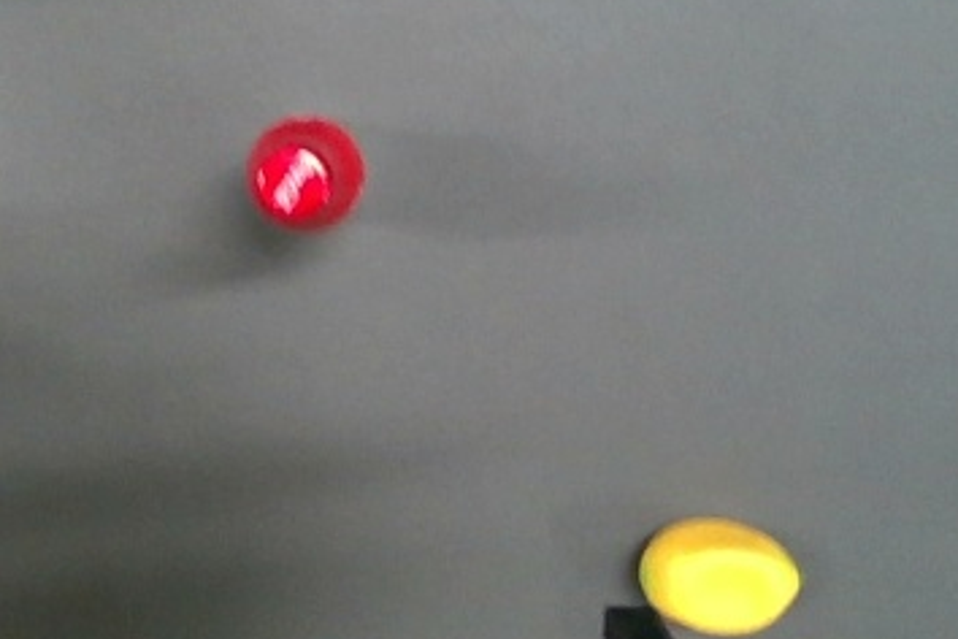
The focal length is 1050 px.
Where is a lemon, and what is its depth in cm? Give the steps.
Location: (721, 580)
Edge pixels: (641, 551), (793, 601)
Apparent size = √((793 − 641)² + (601 − 551)²) = 160 px
Physical size ≈ 8.4 cm
Distance = focal length × physical size ÷ apparent size = 1050 × 8.4 ÷ 160 = 55.1 cm
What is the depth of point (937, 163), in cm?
57.8
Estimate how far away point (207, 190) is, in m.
0.57
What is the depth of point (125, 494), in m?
0.59
